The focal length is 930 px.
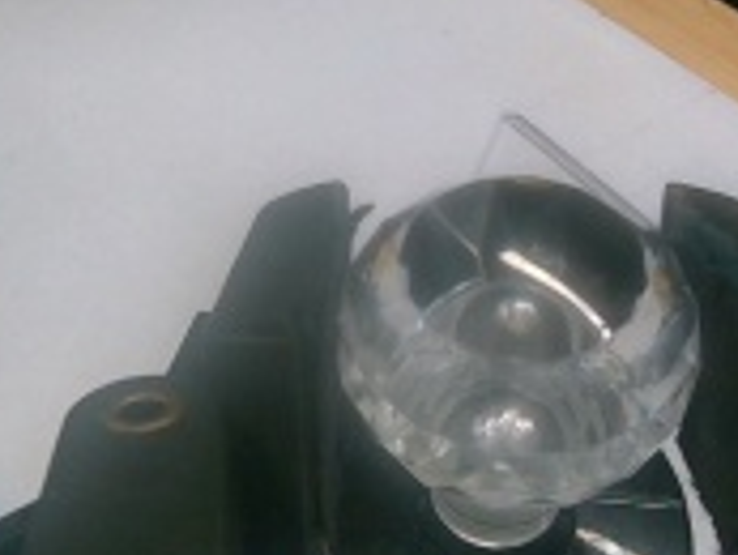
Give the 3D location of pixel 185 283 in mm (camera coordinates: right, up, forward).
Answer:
(-67, -2, 349)

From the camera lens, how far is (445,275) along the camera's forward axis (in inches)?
3.44

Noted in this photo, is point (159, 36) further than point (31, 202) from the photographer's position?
Yes

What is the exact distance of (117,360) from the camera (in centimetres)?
32.4

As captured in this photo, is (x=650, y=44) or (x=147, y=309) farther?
(x=650, y=44)

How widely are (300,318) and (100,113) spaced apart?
362mm

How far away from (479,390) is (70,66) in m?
0.400

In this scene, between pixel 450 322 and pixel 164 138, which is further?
pixel 164 138

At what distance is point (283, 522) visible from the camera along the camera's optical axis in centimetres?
8.1

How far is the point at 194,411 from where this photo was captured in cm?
7.3

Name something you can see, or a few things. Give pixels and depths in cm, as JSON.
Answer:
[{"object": "stamp", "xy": [514, 326], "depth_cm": 8.4}]

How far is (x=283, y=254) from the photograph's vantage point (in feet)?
0.297

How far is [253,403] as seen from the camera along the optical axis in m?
0.078

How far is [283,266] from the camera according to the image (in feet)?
0.289

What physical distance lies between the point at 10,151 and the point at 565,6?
0.944 ft

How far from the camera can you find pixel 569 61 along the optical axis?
45.3 cm

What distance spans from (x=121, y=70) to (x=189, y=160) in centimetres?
7.4

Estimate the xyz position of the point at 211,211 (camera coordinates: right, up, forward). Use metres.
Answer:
(-0.062, 0.027, 0.375)
